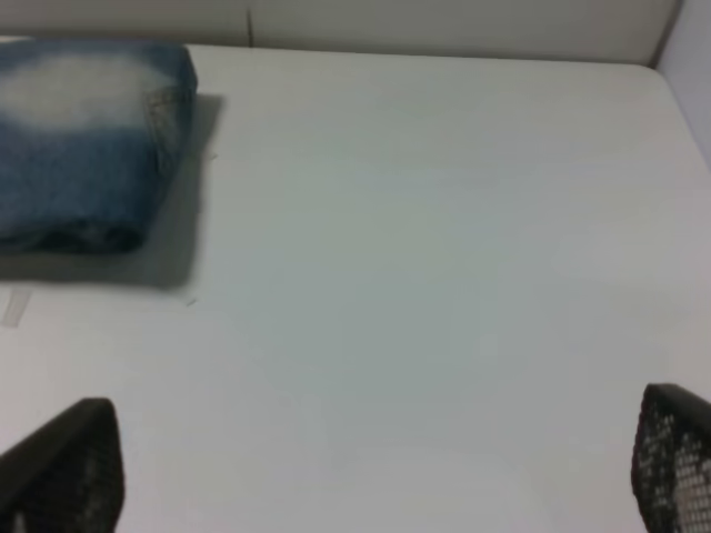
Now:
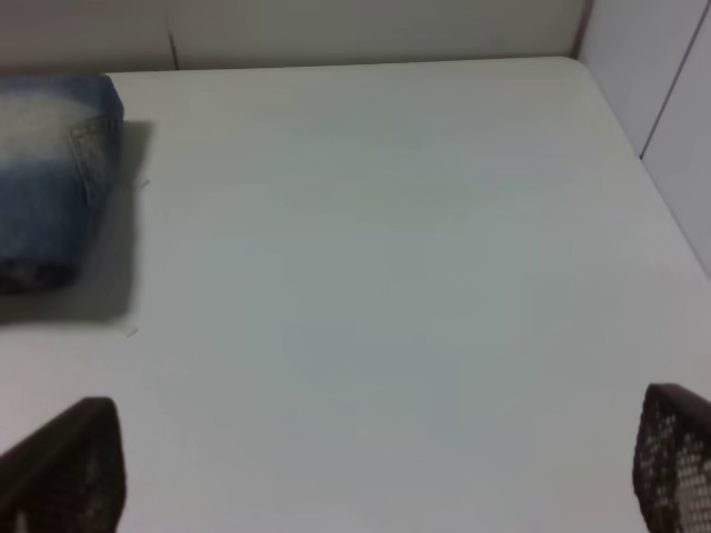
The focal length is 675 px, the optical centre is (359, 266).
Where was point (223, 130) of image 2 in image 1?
[293, 111]
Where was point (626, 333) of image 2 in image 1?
[687, 354]
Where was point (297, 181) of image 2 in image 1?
[362, 168]
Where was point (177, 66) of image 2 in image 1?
[251, 43]
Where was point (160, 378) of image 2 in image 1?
[215, 349]
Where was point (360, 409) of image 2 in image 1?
[409, 401]
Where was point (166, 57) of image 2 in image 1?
[241, 33]
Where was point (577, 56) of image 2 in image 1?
[656, 66]
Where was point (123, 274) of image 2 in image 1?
[186, 244]
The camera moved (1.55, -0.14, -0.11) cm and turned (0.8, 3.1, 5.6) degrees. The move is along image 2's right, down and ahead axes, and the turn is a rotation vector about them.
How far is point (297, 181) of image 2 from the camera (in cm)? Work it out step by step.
Match in image 1: (362, 168)
Lens distortion: small
Without the rotation = (362, 168) rotated by (-0.8, -3.1, -5.6) degrees = (316, 179)
Parallax in x = 316 - 297 = 19 px
Pixels from centre = 316 - 359 = -43 px
Depth = (focal length × move right - pixels from centre × move ahead) / parallax = (675 × 1.55 - (-43) × (-0.11)) / 19 = (1046.25 - 4.73) / 19 = 1041.52 / 19 = 54.8 cm
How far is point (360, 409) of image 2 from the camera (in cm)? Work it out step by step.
Match in image 1: (409, 401)
Lens distortion: small
Without the rotation = (409, 401) rotated by (-0.8, -3.1, -5.6) degrees = (386, 407)
Parallax in x = 386 - 360 = 26 px
Pixels from centre = 386 - 359 = 27 px
Depth = (focal length × move right - pixels from centre × move ahead) / parallax = (675 × 1.55 - 27 × (-0.11)) / 26 = (1046.25 - (-2.97)) / 26 = 1049.22 / 26 = 40.4 cm
